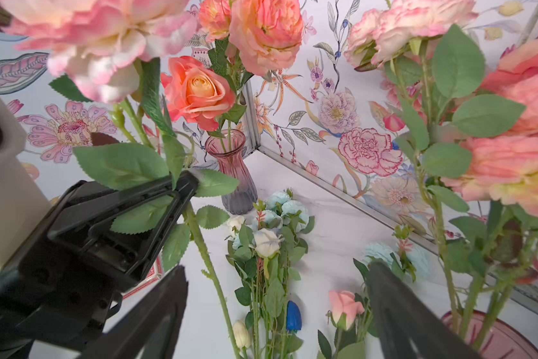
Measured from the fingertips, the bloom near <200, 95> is 194 millimetres away.
